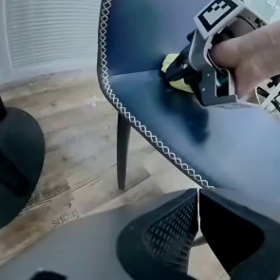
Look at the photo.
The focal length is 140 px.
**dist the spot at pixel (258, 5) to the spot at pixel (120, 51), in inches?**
88.6 in

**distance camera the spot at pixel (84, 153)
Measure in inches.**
25.0 in

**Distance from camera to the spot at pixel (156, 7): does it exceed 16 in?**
No

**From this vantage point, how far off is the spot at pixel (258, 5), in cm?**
90.7 cm

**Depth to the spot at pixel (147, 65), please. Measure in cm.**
27.7 cm

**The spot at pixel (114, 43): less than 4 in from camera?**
No

